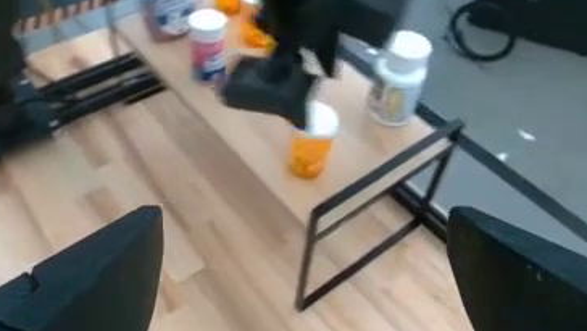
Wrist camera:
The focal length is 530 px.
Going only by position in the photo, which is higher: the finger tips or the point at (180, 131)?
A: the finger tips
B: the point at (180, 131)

B

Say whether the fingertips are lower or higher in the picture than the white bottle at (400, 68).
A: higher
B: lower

B

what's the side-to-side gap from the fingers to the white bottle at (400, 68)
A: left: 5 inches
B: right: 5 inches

B

